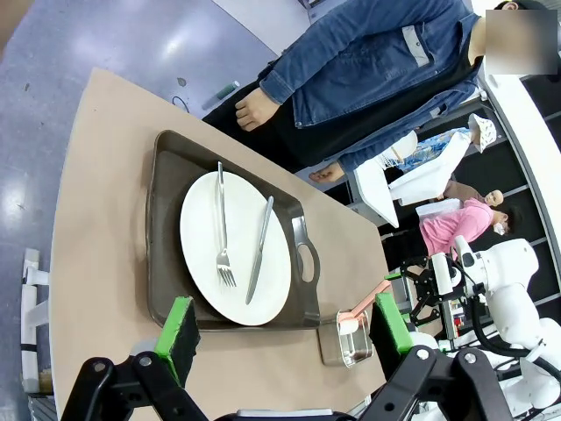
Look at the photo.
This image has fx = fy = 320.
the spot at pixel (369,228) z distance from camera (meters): 1.168
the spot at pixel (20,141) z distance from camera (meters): 1.028
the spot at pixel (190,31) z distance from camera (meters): 2.315
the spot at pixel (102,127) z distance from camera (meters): 0.374
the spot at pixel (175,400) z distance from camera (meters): 0.079
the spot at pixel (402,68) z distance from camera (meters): 0.611
